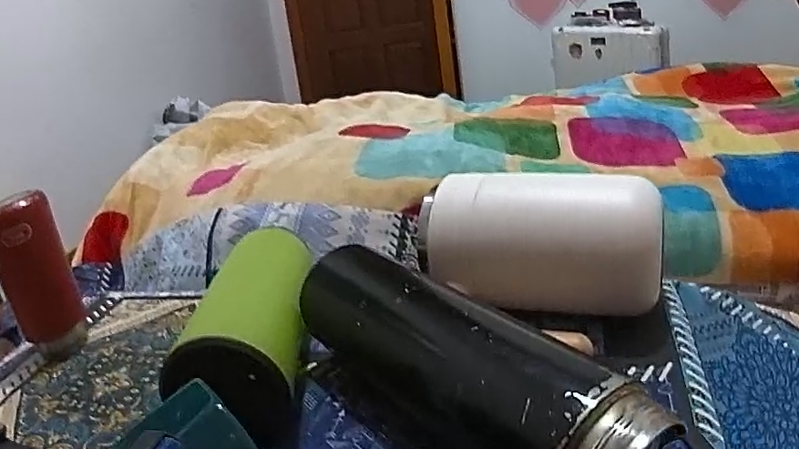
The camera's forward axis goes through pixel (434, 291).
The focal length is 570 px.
> Express the location of the white bottle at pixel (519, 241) relative to the camera as a 3D vector in centimetres, with the axes being x right, y down, z forward.
(5.3, -2.3, 29.7)
